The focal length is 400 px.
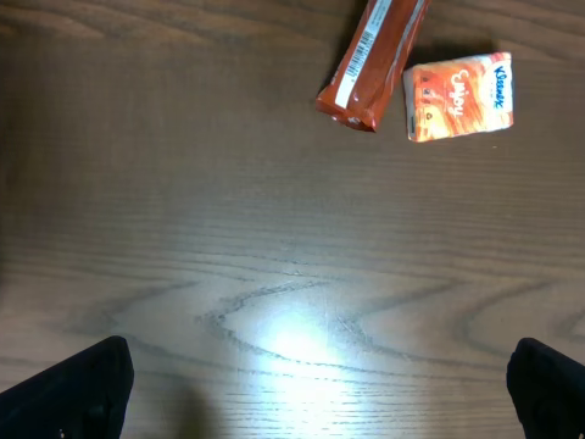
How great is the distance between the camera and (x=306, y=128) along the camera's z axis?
1.001ft

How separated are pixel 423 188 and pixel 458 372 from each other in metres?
0.17

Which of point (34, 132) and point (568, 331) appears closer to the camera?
point (34, 132)

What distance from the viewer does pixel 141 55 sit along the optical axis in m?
0.30

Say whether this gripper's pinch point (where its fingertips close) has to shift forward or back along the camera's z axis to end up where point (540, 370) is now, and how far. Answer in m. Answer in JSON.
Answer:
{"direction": "back", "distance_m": 0.017}

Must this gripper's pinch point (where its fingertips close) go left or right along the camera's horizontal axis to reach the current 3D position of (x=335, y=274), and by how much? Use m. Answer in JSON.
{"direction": "right", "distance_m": 0.030}

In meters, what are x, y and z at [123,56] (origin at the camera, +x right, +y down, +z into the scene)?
(-0.123, -0.119, 0.297)

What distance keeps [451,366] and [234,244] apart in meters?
0.21

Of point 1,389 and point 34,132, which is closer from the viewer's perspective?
point 34,132

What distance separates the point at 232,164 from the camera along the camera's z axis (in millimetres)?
309

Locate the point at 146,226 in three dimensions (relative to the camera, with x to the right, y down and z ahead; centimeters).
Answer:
(-11.3, 0.5, 31.7)

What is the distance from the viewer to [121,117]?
11.98 inches

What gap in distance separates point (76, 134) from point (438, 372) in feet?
1.15

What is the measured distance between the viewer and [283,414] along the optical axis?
0.34 meters

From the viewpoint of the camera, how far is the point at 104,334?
332 millimetres

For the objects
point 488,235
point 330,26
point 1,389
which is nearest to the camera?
point 330,26

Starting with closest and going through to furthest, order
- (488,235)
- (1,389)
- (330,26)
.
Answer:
(330,26), (488,235), (1,389)

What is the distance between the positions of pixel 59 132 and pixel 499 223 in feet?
1.16

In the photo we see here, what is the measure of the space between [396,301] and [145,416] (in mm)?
234

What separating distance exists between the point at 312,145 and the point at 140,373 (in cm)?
23.5

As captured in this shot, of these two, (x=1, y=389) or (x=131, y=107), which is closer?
(x=131, y=107)

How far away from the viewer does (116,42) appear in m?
0.30

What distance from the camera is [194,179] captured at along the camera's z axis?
31.2 cm

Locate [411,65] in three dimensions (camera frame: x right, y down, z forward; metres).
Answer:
(0.091, -0.118, 0.297)

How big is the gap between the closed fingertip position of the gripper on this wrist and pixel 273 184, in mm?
226

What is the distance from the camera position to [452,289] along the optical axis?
325 mm

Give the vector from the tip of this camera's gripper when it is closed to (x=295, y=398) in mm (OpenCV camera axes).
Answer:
(-3, 120, 246)
